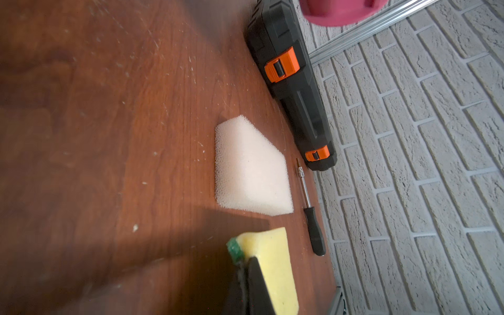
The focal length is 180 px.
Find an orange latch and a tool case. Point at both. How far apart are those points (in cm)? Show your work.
Orange latch: pixel (282, 67), depth ≈ 30.0 cm
Tool case: pixel (275, 42), depth ≈ 27.5 cm
Offset in the image plane ≈ 2.9 cm
Depth offset = 30.0 - 27.5 = 2.5 cm
Straight-line distance = sqrt(offset in the image plane^2 + depth offset^2) = sqrt(2.9^2 + 2.5^2) = 3.8 cm
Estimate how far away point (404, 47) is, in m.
0.54
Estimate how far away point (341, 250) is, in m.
0.50
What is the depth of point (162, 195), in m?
0.10
